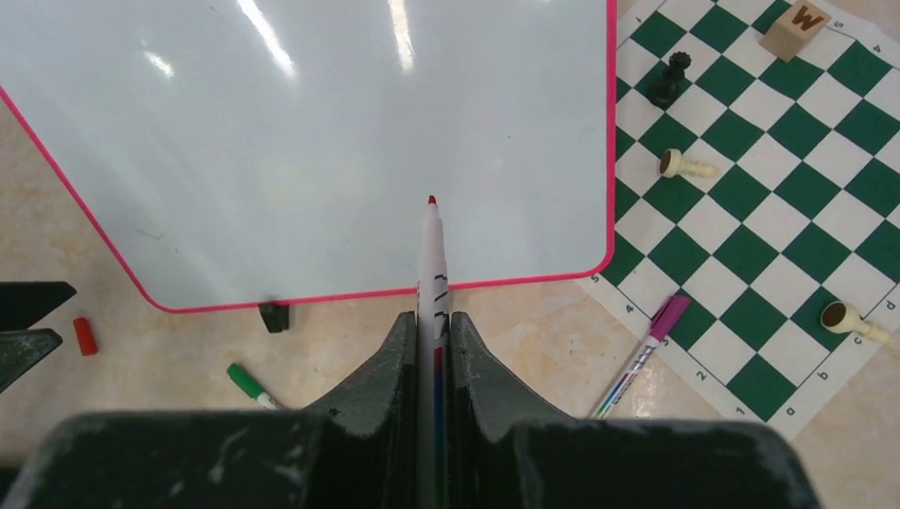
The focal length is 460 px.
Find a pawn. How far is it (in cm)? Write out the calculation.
Position in the image: (676, 164)
Edge pixels: (659, 163), (708, 163)
Apparent span = 708 - 659 = 49 px
True span ≈ 4.1 cm
Depth = focal length * true span / apparent span = 460 * 4.1 / 49 = 38.5 cm
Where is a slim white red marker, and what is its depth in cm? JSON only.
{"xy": [432, 308], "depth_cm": 13.8}
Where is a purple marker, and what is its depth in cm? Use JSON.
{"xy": [673, 308], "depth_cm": 36.8}
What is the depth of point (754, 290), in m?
0.368
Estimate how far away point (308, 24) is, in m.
0.278
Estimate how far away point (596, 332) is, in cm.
38.3
